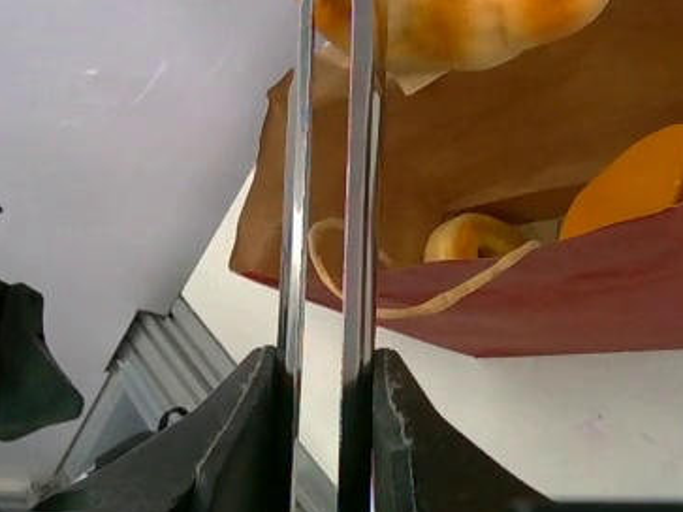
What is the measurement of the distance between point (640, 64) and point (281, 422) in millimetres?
365

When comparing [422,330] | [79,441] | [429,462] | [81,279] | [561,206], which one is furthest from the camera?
[79,441]

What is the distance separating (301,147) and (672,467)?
1.455 feet

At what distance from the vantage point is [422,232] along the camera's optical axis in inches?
21.80

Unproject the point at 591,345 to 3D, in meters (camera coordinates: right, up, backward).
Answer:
(0.172, -0.061, -0.500)

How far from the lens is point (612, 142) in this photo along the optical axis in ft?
1.581

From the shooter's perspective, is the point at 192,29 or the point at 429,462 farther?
the point at 192,29

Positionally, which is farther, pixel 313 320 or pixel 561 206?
pixel 313 320

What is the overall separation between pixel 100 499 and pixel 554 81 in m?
0.419

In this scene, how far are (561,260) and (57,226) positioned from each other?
0.666 metres

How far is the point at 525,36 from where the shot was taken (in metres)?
0.140

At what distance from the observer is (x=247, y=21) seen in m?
0.855

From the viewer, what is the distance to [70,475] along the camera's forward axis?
0.975 metres

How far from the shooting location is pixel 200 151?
0.895m

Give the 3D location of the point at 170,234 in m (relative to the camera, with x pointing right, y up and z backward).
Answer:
(-0.212, 0.026, -0.924)

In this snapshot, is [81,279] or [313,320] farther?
[81,279]

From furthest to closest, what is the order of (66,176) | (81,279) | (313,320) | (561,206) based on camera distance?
(81,279), (66,176), (313,320), (561,206)

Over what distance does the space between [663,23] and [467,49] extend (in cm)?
28.7

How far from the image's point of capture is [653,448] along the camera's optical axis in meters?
0.494

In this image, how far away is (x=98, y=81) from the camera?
2.594 ft

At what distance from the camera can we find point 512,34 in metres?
0.139

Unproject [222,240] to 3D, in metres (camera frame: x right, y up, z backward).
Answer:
(-0.143, 0.019, -0.902)

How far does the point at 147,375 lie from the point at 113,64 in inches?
14.75
